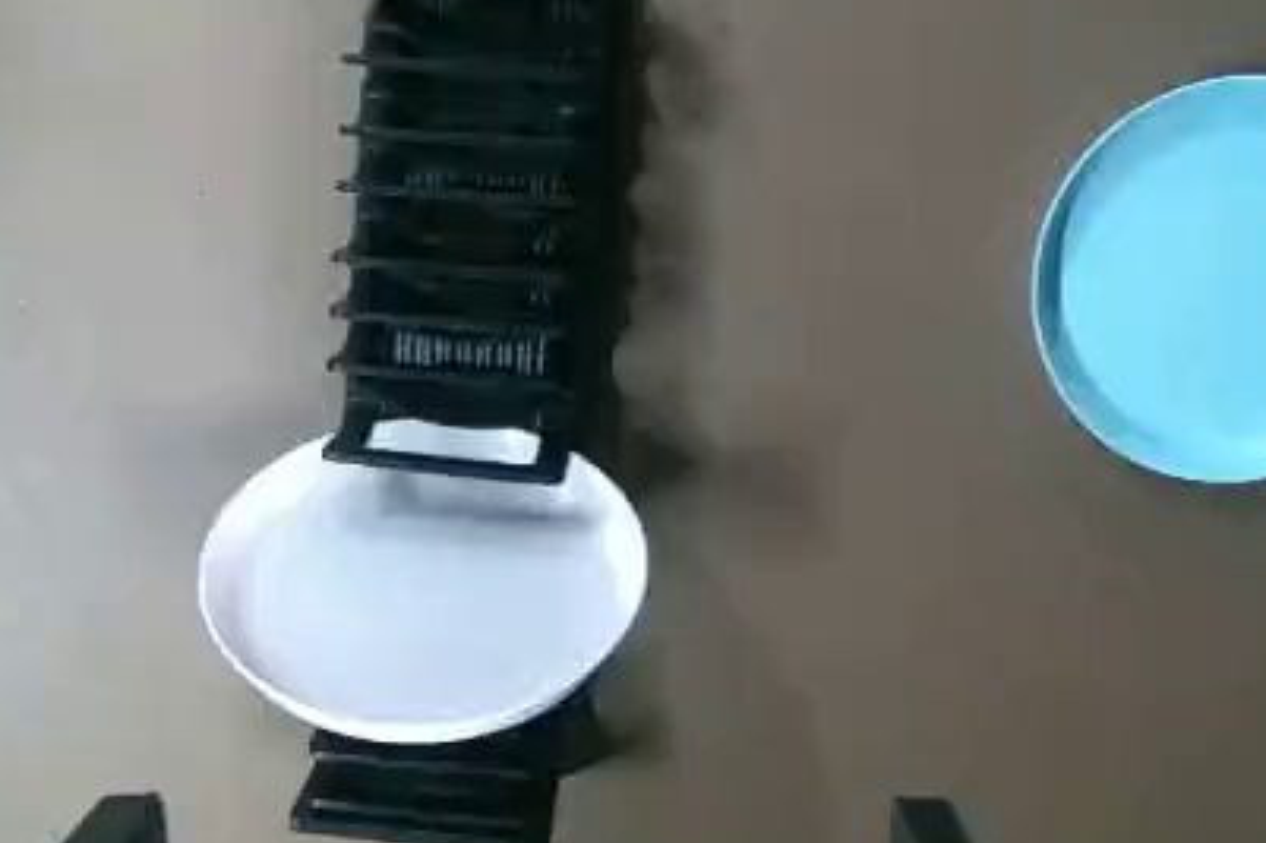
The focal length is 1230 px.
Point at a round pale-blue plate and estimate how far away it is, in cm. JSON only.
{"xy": [1242, 251], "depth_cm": 56.4}
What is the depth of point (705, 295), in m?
0.585
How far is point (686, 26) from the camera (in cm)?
56.7
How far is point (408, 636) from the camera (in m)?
0.507
